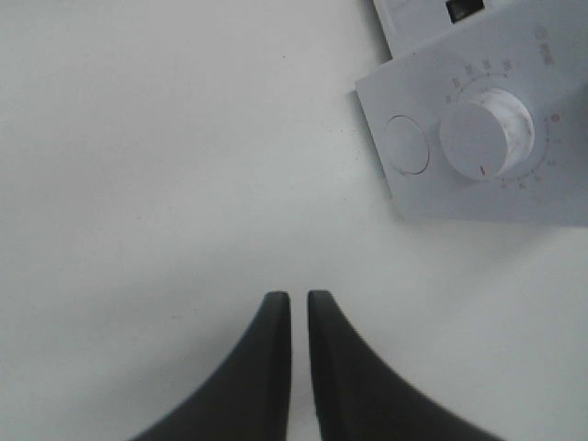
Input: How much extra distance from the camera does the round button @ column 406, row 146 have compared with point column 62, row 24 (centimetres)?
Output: Around 3.5 cm.
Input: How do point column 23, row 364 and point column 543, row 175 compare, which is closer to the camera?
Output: Point column 543, row 175.
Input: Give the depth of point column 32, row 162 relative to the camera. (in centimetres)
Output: Around 21.6 cm.
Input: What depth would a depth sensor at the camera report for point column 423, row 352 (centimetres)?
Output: Around 32.6 cm.
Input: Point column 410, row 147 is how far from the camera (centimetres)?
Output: Around 25.1 cm.
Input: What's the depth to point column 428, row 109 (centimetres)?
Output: Around 22.7 cm.
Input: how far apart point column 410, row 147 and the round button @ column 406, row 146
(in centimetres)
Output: Around 0.4 cm.
